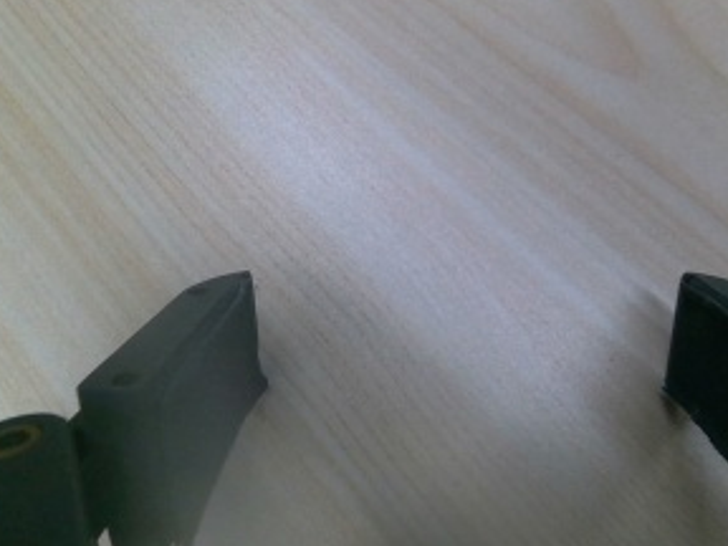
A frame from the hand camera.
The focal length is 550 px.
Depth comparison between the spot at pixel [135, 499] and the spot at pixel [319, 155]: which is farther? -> the spot at pixel [319, 155]
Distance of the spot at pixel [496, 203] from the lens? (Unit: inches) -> 4.4 in
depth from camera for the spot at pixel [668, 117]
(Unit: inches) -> 4.4 in
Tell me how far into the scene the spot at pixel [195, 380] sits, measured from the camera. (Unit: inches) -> 2.8 in
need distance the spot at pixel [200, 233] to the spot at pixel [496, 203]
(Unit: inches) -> 2.4 in
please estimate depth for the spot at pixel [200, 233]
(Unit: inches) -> 4.6 in
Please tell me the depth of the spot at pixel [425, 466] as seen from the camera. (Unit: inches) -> 4.0 in
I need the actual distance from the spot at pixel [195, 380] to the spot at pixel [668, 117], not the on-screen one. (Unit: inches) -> 4.2 in
